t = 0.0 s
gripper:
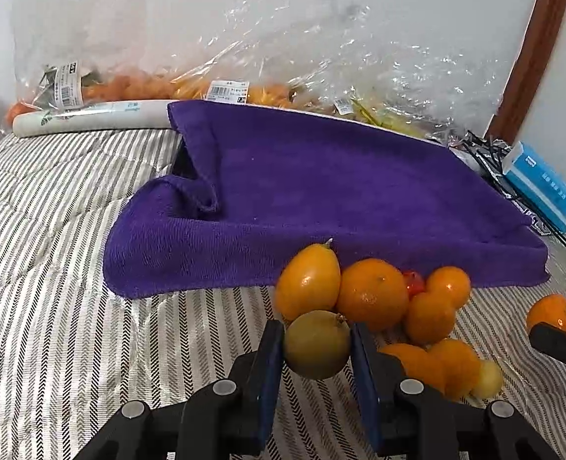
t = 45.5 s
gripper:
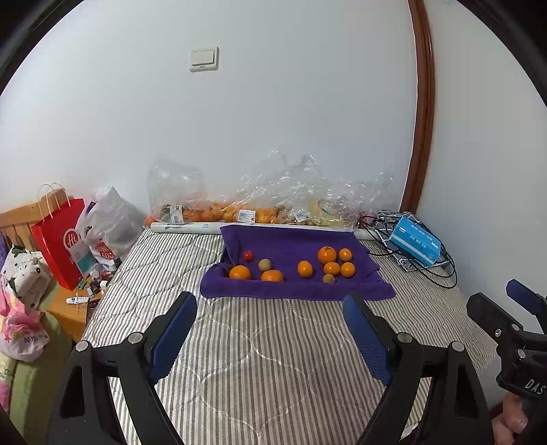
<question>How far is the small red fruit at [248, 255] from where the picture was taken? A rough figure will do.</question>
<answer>I'd estimate 0.47 meters.</answer>
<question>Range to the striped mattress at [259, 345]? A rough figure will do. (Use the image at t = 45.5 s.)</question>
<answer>Depth: 0.30 meters.</answer>
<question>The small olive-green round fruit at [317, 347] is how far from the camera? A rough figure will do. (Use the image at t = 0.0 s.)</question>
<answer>About 0.10 meters.</answer>
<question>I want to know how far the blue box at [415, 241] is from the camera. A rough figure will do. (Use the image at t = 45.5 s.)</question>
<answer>The blue box at [415, 241] sits about 0.48 meters away.</answer>
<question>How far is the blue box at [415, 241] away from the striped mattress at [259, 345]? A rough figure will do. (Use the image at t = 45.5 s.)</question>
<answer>~0.48 meters</answer>
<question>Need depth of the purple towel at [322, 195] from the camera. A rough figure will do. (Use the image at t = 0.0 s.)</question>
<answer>0.26 meters from the camera.</answer>
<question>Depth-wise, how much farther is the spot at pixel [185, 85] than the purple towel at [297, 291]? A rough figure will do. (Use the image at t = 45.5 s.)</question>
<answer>The spot at pixel [185, 85] sits 0.10 meters further back.</answer>
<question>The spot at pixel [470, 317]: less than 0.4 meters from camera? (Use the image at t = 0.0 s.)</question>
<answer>Yes.</answer>
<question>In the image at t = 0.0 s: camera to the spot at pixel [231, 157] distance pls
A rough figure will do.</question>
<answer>Approximately 0.28 meters.</answer>
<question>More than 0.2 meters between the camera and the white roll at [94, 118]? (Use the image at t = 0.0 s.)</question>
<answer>Yes.</answer>
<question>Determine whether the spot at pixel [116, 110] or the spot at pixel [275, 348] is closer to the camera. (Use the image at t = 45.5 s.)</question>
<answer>Looks like the spot at pixel [275, 348].</answer>
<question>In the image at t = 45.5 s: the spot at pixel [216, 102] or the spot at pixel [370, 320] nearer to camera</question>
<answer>The closer one is the spot at pixel [370, 320].</answer>
